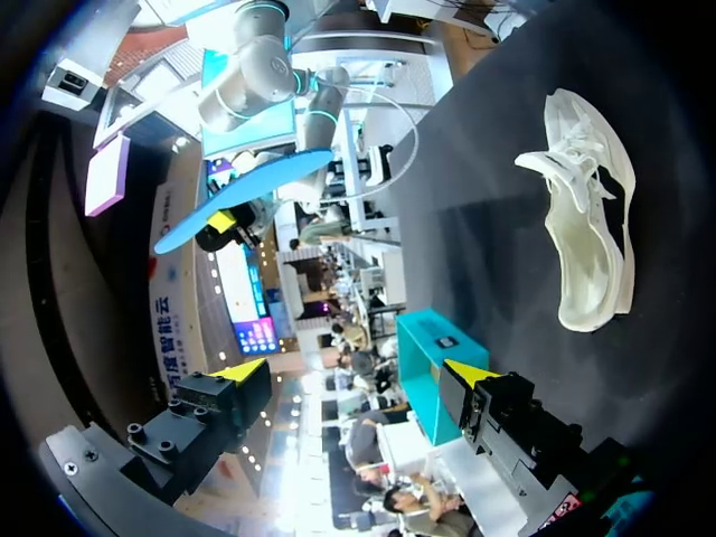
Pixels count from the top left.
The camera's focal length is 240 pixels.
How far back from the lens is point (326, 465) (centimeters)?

477.8 centimeters

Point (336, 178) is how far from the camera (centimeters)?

327.9 centimeters

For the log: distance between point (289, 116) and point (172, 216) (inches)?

215.4 inches

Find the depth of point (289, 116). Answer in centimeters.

121.8 centimeters

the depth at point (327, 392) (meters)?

6.955 meters

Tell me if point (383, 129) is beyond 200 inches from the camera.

no

